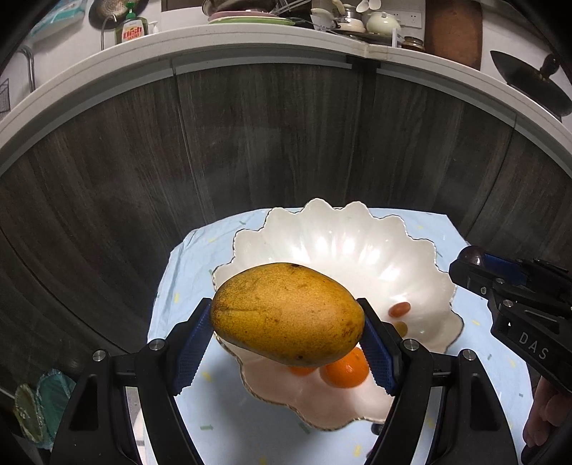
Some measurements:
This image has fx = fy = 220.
Of the pair the yellow-orange mango located at (286, 312) and the white scalloped bowl located at (340, 246), the one farther out is the white scalloped bowl.
The distance between the lens and pixel (121, 284) is 36.5 centimeters.
Of pixel (199, 121) and pixel (340, 395), the lower depth value goes to pixel (340, 395).
In this photo, of pixel (362, 333) and pixel (391, 130), the one closer to the camera is pixel (362, 333).
Of pixel (327, 189) and pixel (252, 254), the one nearer the lens is pixel (252, 254).
